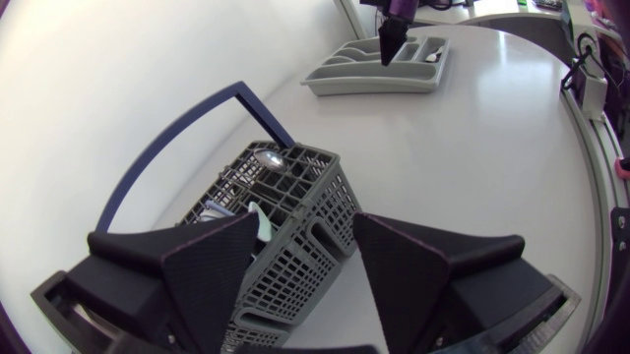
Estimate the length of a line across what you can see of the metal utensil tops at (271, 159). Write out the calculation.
Physical size ≈ 3.2 cm
Edges: (254, 151), (284, 166)
Size in the image = √((284 - 254)² + (166 - 151)²) = 34 px
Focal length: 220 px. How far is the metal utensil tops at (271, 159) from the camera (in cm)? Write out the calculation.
Distance = focal length · physical size / size in the image = 220 · 3.2 / 34 = 20.7 cm
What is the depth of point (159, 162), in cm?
56.0
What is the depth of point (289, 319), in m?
0.183
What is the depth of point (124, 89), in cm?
45.2
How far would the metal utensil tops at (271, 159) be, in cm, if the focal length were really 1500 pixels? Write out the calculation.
Distance = focal length · physical size / size in the image = 1500 · 3.2 / 34 = 141.2 cm
